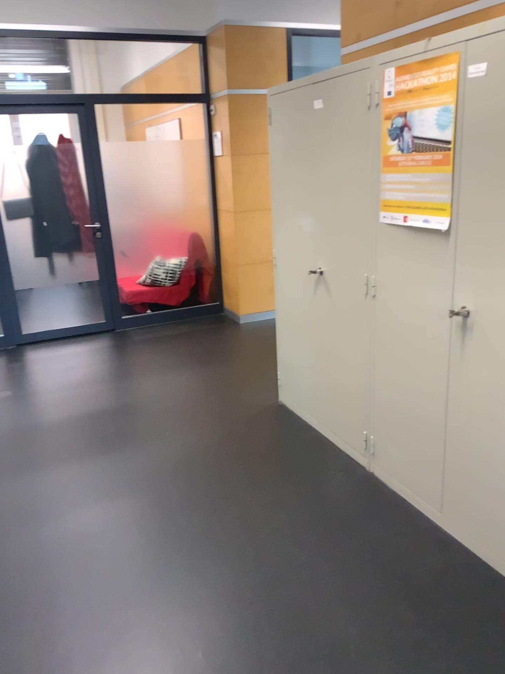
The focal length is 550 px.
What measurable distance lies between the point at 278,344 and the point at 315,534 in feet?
4.43

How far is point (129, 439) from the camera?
3.22 meters

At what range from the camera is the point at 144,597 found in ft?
6.66

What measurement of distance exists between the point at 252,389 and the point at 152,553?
1.72 metres

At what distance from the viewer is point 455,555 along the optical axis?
2160mm

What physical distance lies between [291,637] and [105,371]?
289cm

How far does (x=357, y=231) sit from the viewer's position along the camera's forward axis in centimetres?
253

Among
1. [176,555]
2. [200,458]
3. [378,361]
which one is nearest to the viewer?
[176,555]

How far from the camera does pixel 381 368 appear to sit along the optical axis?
2.55 meters

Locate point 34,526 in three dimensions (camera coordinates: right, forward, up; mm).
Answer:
(-970, 2469, -879)

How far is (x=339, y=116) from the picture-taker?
2.51 metres

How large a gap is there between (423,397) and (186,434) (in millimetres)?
1493

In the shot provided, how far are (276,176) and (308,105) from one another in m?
0.46

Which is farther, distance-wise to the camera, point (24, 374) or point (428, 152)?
point (24, 374)

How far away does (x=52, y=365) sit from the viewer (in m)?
4.52

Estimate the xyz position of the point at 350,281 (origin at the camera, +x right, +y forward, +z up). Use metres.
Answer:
(0.48, 2.67, 0.23)

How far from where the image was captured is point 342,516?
2436 mm

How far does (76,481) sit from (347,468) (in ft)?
4.53

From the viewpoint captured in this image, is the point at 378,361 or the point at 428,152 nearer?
the point at 428,152

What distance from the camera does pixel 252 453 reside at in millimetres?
3023

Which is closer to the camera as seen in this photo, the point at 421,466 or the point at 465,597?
the point at 465,597

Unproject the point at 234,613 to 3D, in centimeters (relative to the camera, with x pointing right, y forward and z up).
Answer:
(-6, 194, -99)

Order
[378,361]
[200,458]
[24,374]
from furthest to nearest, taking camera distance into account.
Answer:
[24,374], [200,458], [378,361]
